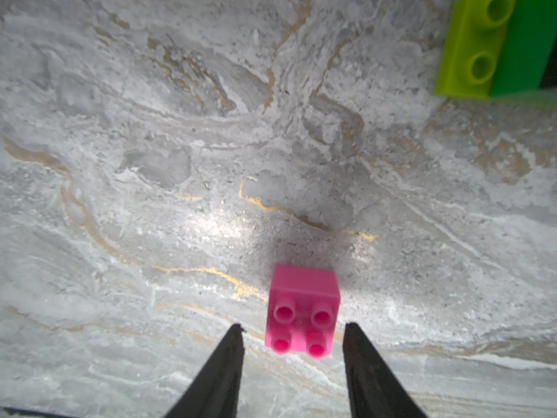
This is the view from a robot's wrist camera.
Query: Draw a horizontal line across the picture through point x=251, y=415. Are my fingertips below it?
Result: No
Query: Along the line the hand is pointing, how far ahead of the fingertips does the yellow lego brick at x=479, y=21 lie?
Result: Roughly 37mm
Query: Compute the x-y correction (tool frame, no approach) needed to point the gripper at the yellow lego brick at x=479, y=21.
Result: Right by 63mm, up by 105mm
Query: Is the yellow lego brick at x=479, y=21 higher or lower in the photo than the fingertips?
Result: Higher
